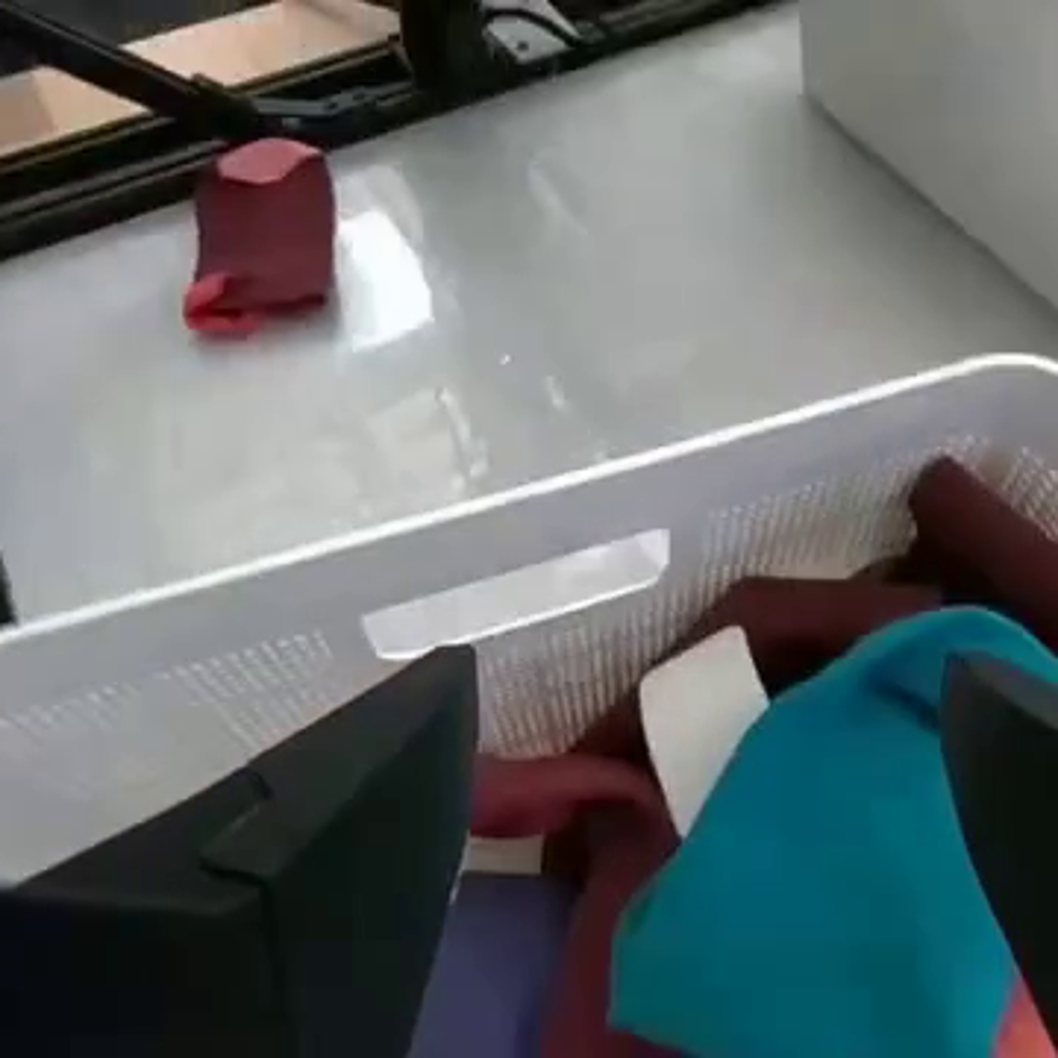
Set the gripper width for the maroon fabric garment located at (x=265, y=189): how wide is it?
8.0 cm.
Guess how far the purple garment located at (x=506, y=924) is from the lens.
31.2 cm.
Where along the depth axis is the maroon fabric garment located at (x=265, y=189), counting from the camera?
57.6 cm.
